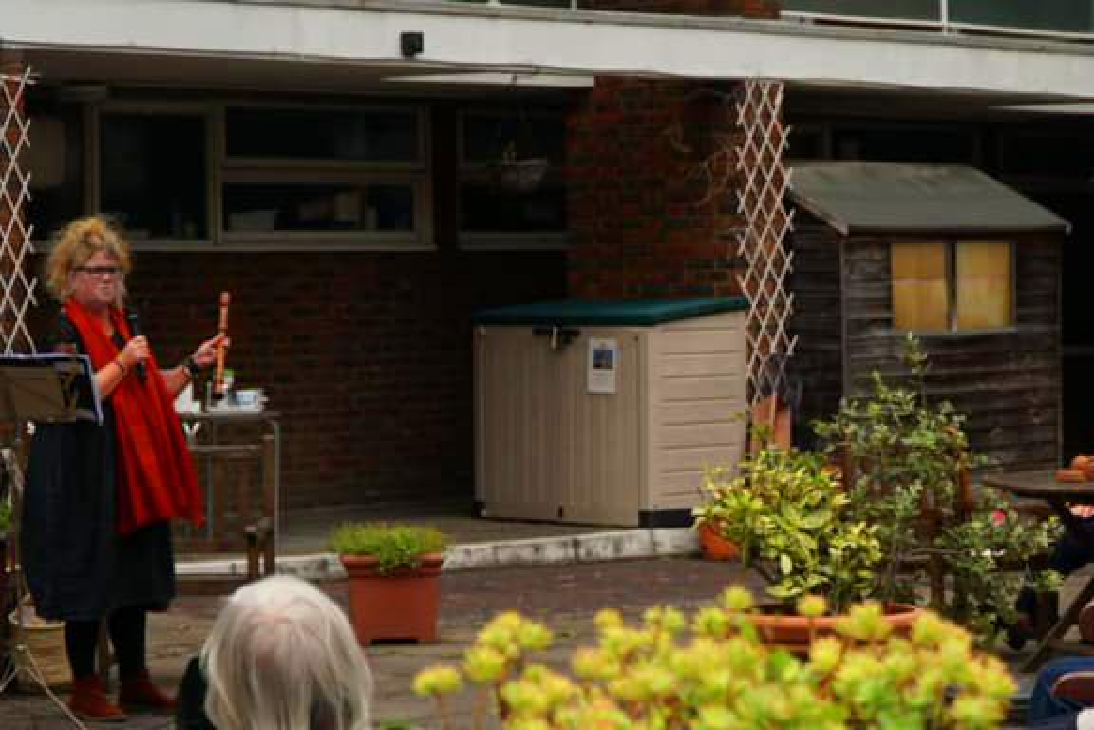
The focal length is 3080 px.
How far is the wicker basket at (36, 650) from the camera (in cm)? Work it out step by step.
Edge pixels: (29, 607), (43, 689)
Actual size: about 31.2 cm
Size in the image = sqrt((43 - 29)^2 + (689 - 607)^2) = 83 px
Distance = focal length * actual size / size in the image = 3080 * 31.2 / 83 = 1157.8 cm
